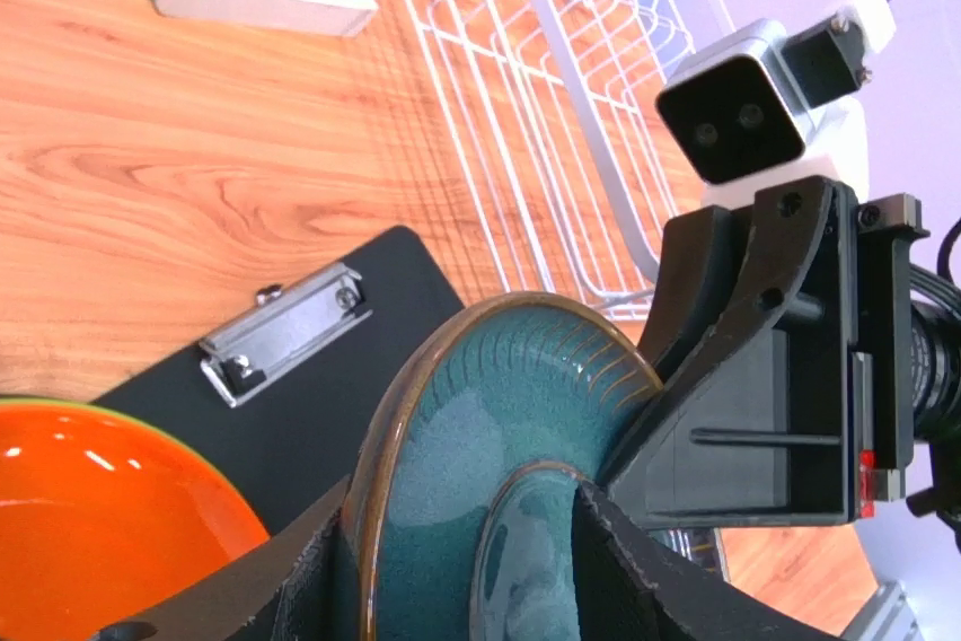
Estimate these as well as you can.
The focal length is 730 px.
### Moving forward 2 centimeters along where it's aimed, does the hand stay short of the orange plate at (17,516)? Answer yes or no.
Yes

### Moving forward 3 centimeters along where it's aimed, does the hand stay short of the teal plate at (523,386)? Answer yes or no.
No

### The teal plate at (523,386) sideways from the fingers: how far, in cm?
About 1.1 centimeters to the right, I think.

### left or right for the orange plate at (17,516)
I'm going with left.

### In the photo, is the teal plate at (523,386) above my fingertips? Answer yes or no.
Yes.

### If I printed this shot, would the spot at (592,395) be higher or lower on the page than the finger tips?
The spot at (592,395) is higher in the shot.

